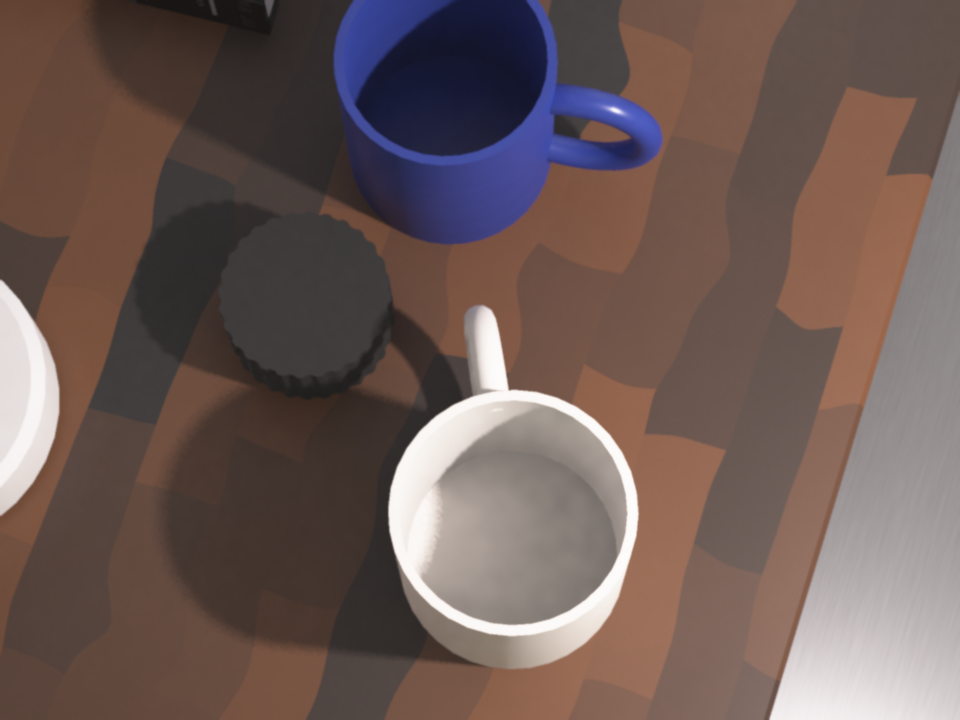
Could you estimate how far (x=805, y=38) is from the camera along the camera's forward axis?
0.90 meters

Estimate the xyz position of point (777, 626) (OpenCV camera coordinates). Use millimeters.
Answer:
(99, 88, 853)

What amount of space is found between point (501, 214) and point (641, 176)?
0.06 m

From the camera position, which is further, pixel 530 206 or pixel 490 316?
pixel 530 206

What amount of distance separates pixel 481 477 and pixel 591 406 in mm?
45

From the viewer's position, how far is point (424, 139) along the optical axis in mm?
892

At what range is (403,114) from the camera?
89.4 cm

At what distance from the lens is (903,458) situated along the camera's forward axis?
1749 millimetres

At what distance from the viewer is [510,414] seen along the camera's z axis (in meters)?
0.81

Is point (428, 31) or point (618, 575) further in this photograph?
point (428, 31)

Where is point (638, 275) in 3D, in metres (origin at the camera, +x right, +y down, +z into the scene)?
(0.054, -0.029, 0.883)

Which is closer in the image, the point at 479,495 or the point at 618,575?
the point at 618,575

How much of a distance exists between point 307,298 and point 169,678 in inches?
5.26

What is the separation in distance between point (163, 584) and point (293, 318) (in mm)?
100

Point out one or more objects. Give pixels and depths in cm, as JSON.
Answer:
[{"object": "mug", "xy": [465, 106], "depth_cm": 89.4}]

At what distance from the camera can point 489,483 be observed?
0.86m

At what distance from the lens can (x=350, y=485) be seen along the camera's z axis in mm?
866

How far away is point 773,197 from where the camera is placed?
0.89 meters
